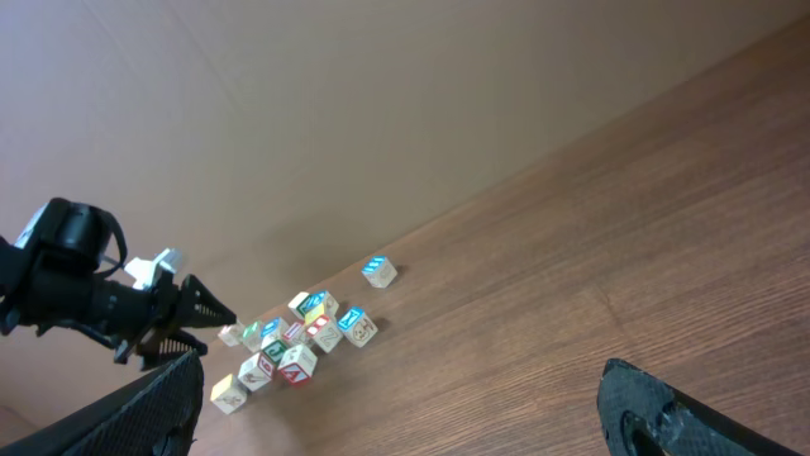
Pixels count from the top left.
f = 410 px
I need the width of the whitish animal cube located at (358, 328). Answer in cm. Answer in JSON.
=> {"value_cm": 3.7}
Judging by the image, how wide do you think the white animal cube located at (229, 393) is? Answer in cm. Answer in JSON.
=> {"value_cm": 3.8}
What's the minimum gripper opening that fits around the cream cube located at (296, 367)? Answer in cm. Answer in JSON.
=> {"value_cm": 4.0}
